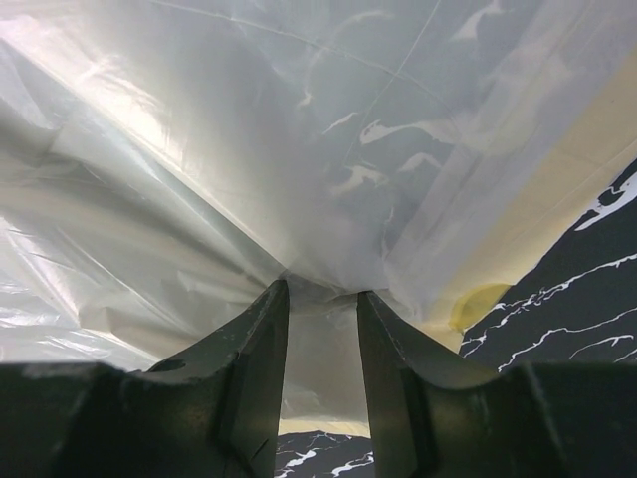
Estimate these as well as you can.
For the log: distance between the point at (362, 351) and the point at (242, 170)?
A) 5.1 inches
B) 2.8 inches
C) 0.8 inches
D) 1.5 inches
B) 2.8 inches
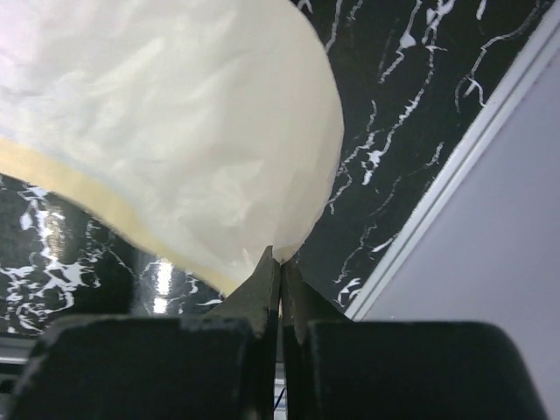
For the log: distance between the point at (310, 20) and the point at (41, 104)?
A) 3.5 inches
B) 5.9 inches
B) 5.9 inches
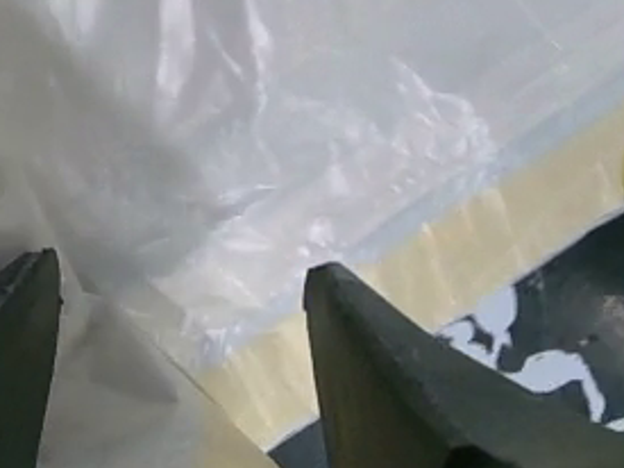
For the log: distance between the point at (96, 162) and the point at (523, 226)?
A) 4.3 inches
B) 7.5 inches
A) 4.3 inches
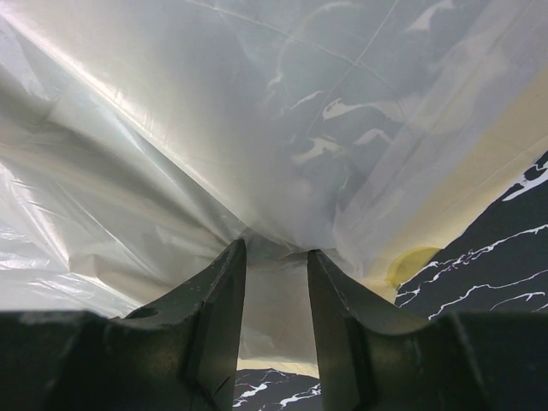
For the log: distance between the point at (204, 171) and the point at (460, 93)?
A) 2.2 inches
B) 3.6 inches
B) 3.6 inches
